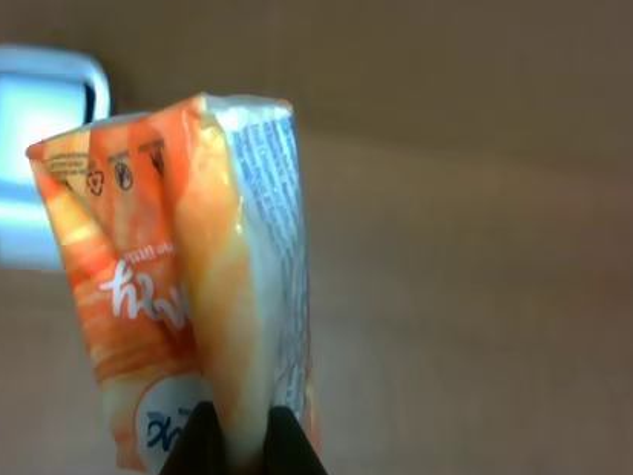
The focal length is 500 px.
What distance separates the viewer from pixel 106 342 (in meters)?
0.09

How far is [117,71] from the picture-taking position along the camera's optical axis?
35.8cm

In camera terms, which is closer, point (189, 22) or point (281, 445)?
point (281, 445)

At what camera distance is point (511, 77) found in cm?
36.7

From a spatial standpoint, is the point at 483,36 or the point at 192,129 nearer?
the point at 192,129

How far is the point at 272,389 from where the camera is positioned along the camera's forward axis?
8.6 centimetres

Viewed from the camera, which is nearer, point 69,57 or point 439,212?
point 69,57

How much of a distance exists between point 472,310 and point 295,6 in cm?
25.3

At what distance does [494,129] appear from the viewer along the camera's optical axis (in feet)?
1.40

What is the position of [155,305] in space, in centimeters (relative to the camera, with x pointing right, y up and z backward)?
(-3.1, -1.3, -9.1)

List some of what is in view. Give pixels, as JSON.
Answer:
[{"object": "orange sachet", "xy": [180, 252]}]

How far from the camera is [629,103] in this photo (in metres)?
0.40

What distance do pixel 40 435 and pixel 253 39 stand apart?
0.970ft

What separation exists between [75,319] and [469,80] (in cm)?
32.6

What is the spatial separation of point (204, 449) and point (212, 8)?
29.7 centimetres

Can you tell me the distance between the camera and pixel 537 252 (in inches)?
16.78

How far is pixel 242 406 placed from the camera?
0.08m

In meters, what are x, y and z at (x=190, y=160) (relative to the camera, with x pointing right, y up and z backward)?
(-0.020, 0.012, -0.079)
